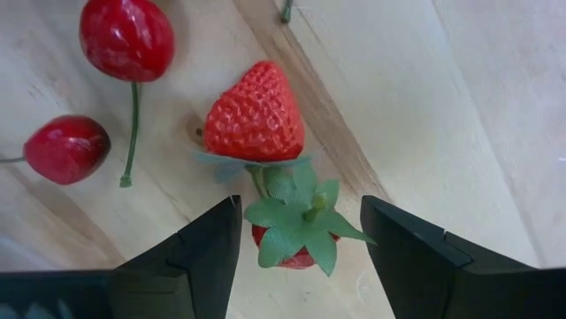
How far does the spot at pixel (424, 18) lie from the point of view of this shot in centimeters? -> 10.0 cm
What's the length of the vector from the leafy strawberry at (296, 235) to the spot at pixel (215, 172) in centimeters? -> 4.3 cm
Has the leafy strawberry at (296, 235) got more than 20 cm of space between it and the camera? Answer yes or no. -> no
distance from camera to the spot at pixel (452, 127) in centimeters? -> 11.3 cm
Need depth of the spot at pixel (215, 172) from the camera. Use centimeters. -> 11.7 cm
